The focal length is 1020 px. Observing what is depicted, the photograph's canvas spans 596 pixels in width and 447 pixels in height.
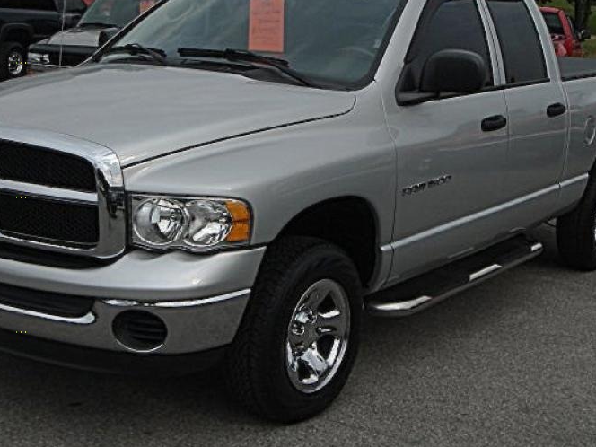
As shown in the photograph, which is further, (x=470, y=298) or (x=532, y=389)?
(x=470, y=298)

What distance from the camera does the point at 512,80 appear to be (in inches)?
221

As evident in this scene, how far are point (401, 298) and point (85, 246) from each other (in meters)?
1.74

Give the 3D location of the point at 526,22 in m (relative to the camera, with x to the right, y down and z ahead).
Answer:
(1.35, -1.19, 6.02)

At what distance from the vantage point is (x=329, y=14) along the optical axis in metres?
4.90

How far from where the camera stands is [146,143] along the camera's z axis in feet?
12.3

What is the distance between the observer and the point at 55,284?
3.68 metres

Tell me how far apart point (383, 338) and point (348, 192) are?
1372 mm

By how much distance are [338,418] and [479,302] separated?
206cm

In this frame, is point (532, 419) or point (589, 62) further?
point (589, 62)

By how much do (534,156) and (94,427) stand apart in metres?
2.94

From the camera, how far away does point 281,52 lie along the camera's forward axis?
4796 mm

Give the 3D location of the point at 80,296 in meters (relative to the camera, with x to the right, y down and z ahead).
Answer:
(-0.78, 0.26, 3.65)

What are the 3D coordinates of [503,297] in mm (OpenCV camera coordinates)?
(1250, 451, 6196)

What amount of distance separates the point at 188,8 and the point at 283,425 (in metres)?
2.34

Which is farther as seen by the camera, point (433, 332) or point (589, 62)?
point (589, 62)

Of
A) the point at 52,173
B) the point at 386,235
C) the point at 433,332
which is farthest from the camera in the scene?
the point at 433,332

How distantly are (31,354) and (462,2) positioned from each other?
2.94m

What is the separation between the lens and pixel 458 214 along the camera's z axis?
5033mm

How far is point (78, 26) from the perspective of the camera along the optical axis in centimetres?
1511

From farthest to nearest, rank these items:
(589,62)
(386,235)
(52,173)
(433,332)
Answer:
(589,62), (433,332), (386,235), (52,173)

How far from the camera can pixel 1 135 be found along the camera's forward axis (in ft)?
12.6

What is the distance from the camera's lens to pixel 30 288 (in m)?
3.74
